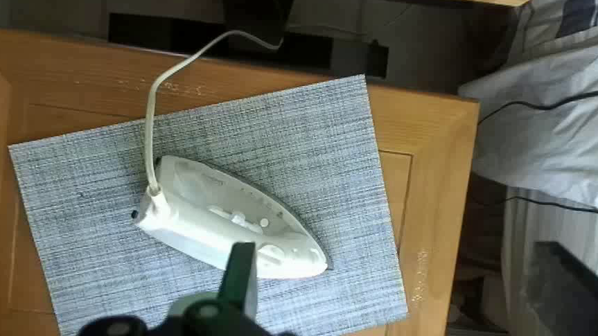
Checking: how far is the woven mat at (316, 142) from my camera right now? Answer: 652 mm.
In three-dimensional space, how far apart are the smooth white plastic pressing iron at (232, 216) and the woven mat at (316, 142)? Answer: 160 mm.
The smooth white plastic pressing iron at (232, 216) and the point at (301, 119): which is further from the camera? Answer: The point at (301, 119).
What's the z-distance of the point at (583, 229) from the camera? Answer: 763 mm.
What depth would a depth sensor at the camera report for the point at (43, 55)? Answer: 620 mm.
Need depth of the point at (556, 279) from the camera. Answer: 143 mm.
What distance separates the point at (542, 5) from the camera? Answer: 883 mm.
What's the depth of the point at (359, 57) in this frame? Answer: 1253 mm.
